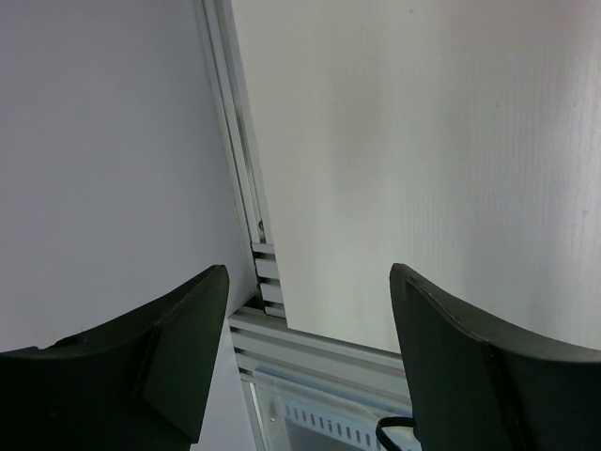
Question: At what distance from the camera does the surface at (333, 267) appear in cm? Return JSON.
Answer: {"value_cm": 32.0}

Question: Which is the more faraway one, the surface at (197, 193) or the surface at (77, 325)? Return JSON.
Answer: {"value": "surface at (197, 193)"}

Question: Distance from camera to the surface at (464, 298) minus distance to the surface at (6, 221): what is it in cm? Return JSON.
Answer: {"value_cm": 4.1}

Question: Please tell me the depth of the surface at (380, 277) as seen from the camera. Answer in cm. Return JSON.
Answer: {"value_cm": 30.0}

